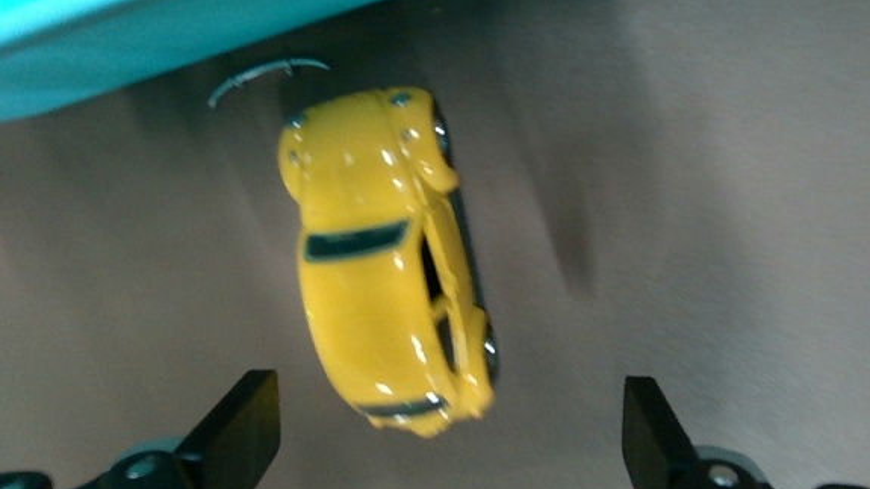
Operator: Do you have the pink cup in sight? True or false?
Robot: False
